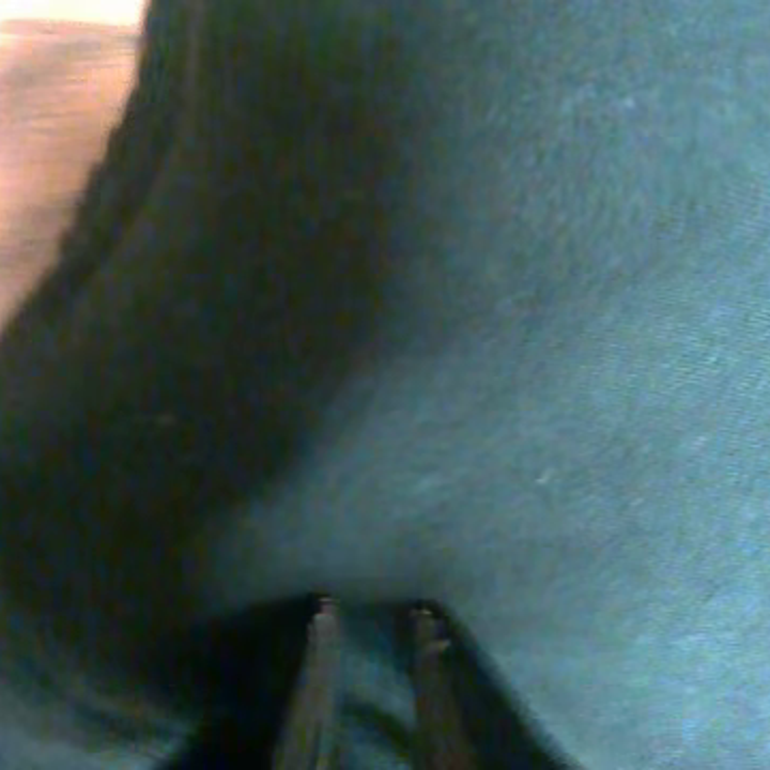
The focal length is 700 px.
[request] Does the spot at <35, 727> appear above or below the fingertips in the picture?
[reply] below
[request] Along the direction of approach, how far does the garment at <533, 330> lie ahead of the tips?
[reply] 1.1 cm
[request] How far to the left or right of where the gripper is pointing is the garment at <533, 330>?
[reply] 2.1 cm right
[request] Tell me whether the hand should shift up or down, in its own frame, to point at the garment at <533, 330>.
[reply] up
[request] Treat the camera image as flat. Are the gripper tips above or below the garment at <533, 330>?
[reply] below
